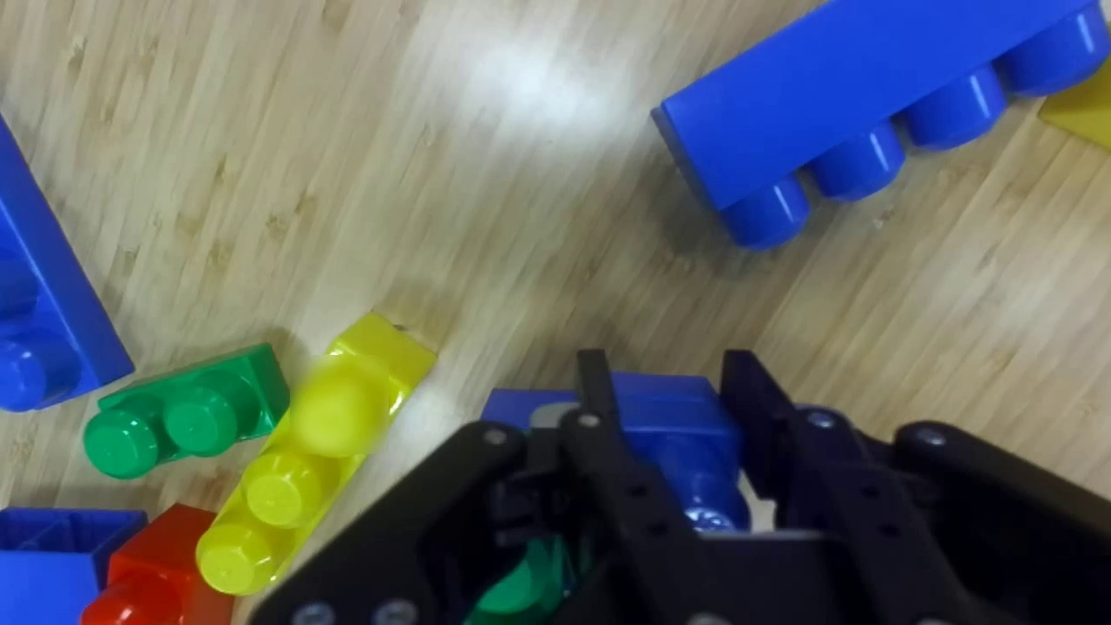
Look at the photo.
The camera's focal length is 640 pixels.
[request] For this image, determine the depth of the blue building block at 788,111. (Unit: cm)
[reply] The blue building block at 788,111 lies at roughly 18.6 cm from the camera.
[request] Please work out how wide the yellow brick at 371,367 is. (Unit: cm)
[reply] The yellow brick at 371,367 is approximately 2.8 cm in width.
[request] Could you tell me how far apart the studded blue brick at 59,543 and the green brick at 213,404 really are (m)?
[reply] Measured in 3D, the distance from the studded blue brick at 59,543 to the green brick at 213,404 is 0.108 m.
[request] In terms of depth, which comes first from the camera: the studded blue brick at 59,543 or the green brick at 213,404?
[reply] Between the studded blue brick at 59,543 and the green brick at 213,404, the lens is nearest to the green brick.
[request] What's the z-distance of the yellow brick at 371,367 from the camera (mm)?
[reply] Seen from the camera, the yellow brick at 371,367 lies at a depth of 204 mm.
